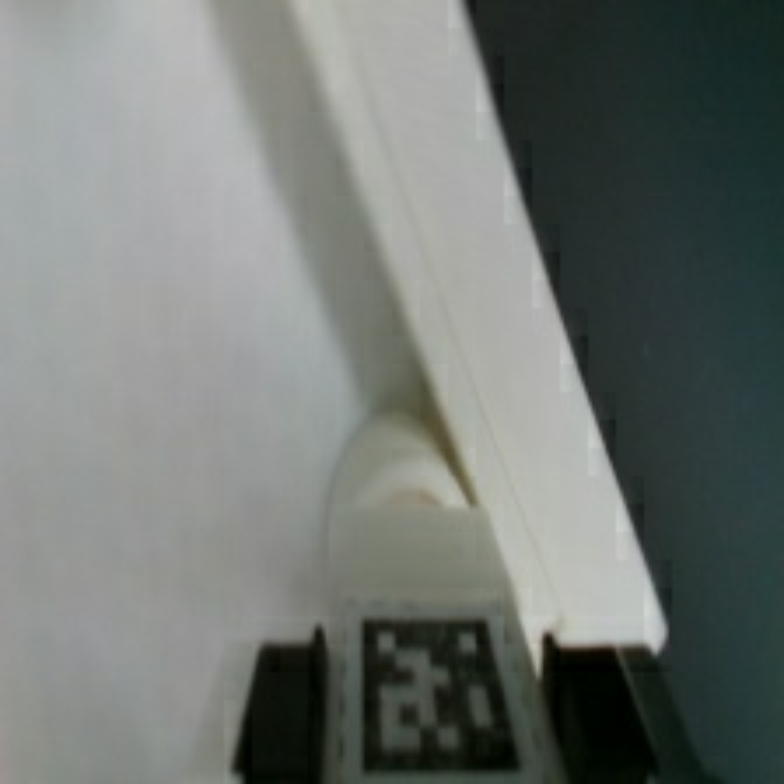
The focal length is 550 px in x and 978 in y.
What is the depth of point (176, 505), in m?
0.135
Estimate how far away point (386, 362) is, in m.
0.141
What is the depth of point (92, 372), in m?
0.128
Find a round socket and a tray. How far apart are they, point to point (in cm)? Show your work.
Round socket: pixel (407, 474), depth ~ 12.9 cm
Tray: pixel (141, 386), depth ~ 13.0 cm
Gap in the image plane ~ 6.4 cm
Depth gap = 13.0 - 12.9 = 0.1 cm
Straight-line distance = sqrt(gap in the image plane**2 + depth gap**2) = sqrt(6.4**2 + 0.1**2) = 6.4 cm
